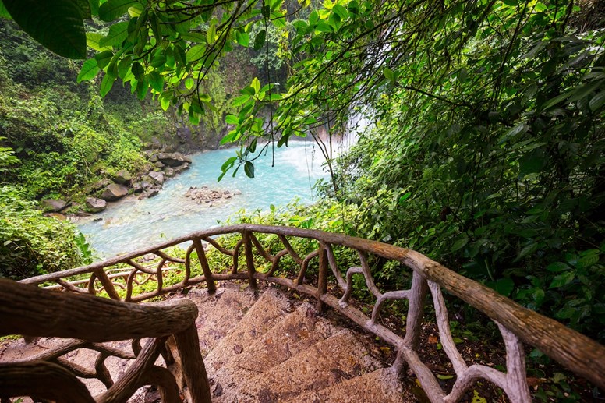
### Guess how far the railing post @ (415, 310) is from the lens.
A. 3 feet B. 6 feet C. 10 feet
B. 6 feet

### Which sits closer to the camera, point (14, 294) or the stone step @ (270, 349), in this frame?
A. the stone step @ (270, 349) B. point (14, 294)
B. point (14, 294)

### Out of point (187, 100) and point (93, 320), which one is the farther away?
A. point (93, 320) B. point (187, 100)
B. point (187, 100)

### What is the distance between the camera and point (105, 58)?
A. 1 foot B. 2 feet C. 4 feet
C. 4 feet

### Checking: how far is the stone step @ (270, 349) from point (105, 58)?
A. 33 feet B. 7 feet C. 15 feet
B. 7 feet

